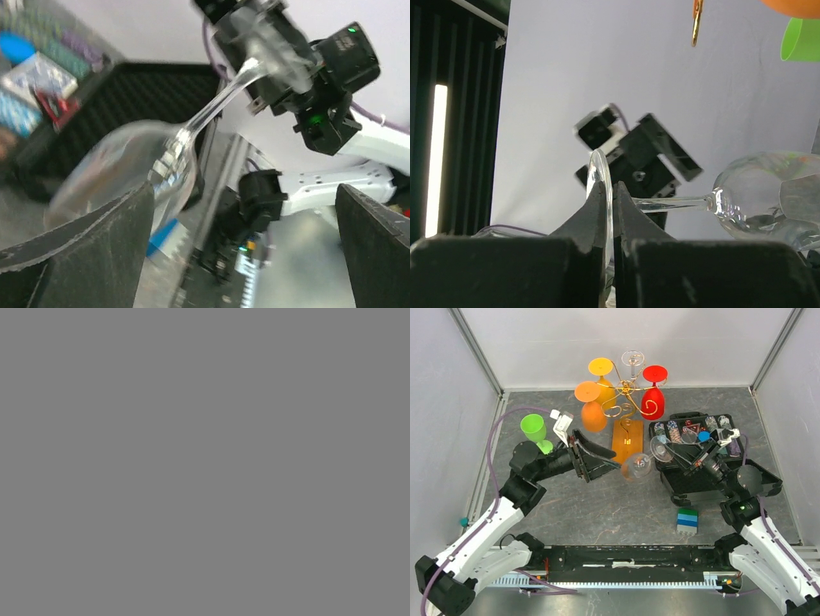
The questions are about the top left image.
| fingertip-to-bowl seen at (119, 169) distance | 10 centimetres |
